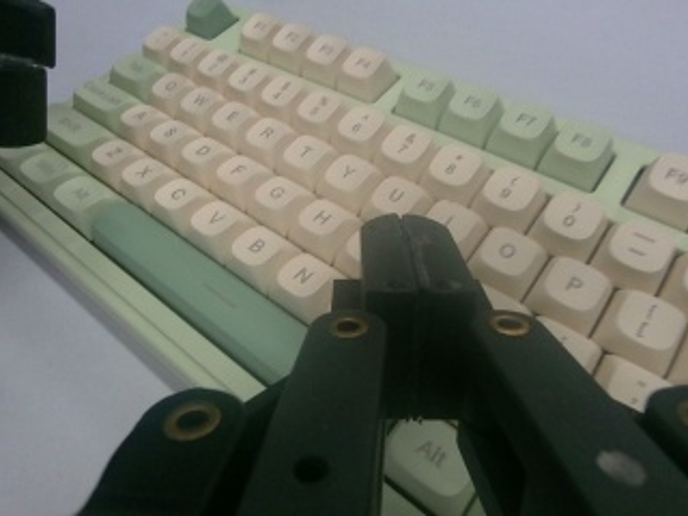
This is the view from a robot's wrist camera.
Out of point (603, 39) and point (244, 65), the one further from the camera is point (603, 39).
Out of point (61, 405) and point (233, 375), the one further from the camera is point (61, 405).
Out of point (618, 218) and point (592, 67), the one further from the camera is point (592, 67).
Straight-line distance, point (603, 39) to point (618, 218): 6.5 in.
In the real scene, point (592, 67) and point (61, 405) are separated by 10.4 in, point to point.
The estimated distance from point (641, 151) to point (244, 65) is 5.9 in.
Seen from the camera, point (641, 151) lies at a depth of 5.7 in.
